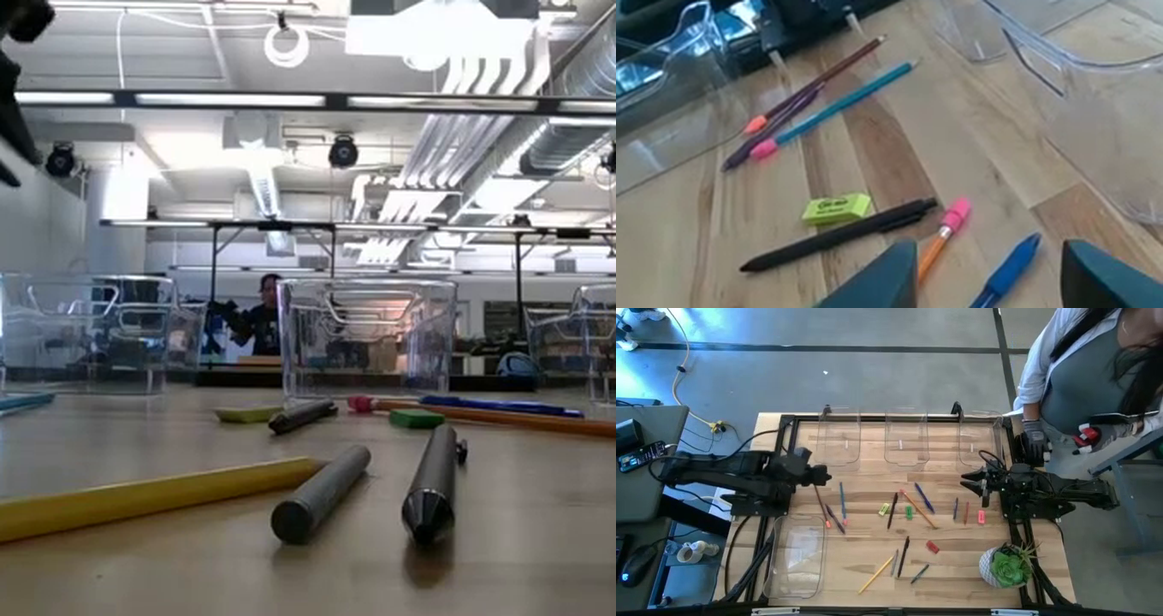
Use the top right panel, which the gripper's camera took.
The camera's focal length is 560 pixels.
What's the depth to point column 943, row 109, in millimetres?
Estimated at 462 millimetres.
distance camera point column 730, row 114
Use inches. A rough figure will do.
Somewhere near 23 inches.
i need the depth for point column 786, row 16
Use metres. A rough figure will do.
Depth: 0.72 metres.
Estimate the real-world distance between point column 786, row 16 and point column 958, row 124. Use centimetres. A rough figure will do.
37 centimetres or so.
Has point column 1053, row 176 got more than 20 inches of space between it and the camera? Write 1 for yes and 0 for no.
0
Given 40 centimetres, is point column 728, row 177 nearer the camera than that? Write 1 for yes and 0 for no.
0
